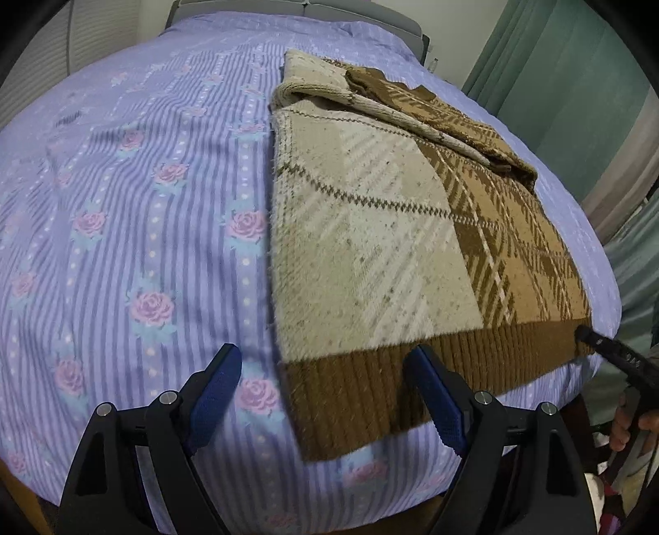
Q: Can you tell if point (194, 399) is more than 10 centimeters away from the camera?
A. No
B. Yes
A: A
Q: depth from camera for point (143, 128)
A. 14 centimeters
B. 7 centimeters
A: A
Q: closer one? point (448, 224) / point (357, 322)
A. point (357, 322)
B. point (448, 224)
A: A
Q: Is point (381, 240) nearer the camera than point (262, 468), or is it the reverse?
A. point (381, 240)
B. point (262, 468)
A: B
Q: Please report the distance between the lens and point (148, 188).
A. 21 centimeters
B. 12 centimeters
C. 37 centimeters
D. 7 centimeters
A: B
